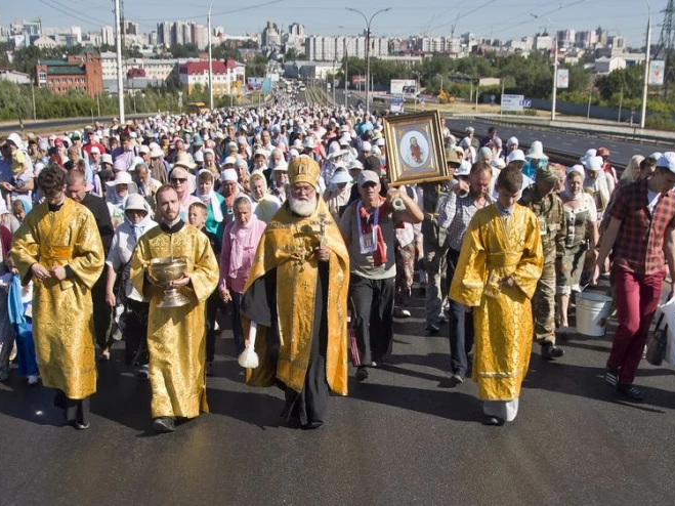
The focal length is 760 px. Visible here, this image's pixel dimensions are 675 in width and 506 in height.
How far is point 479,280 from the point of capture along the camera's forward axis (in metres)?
5.85

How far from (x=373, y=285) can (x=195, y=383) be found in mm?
1906

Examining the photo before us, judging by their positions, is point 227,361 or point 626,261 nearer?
point 626,261

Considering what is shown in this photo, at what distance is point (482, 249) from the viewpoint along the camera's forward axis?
19.1 ft

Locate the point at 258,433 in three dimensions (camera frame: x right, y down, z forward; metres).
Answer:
(-0.60, 1.37, 5.71)

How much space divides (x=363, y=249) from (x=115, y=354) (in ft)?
9.52

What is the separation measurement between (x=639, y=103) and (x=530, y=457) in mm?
78644

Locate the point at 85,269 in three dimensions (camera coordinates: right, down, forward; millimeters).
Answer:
(-1902, 127, 5641)

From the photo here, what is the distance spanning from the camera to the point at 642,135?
49.5 m

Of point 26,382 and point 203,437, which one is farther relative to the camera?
point 26,382

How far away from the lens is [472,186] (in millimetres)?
7081

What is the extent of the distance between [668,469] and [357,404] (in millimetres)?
2343

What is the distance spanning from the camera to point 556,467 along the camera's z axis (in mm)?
5151

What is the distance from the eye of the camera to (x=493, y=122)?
207 ft

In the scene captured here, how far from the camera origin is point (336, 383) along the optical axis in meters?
5.88

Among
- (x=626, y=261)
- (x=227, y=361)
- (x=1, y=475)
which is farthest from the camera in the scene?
(x=227, y=361)

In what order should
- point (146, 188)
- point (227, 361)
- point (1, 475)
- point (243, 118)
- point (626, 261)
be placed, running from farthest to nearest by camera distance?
point (243, 118)
point (146, 188)
point (227, 361)
point (626, 261)
point (1, 475)

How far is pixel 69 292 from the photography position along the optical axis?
18.5ft

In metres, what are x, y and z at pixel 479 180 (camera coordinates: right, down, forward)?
(1.28, -0.65, 6.87)

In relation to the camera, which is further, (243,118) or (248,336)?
(243,118)

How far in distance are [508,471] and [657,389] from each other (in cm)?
226

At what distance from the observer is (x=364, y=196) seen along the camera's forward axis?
21.8ft

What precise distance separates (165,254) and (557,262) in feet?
14.2
